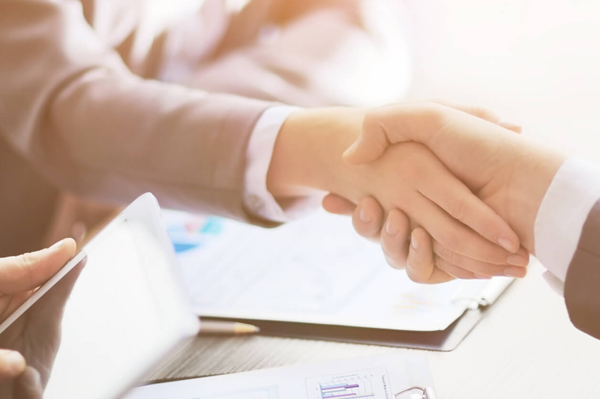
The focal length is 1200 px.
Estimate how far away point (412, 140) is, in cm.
94.4
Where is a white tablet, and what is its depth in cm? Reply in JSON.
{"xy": [69, 361], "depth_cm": 68.2}
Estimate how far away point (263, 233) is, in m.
1.036
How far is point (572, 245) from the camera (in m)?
0.789
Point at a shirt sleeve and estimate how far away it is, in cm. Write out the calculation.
Location: (567, 215)
Opposite edges: (547, 280), (588, 161)
Apparent size = sqrt((588 - 547)**2 + (280 - 161)**2) = 126 px
True size ~ 8.5 cm
Distance = focal length * true size / apparent size = 1200 * 8.5 / 126 = 81.0 cm
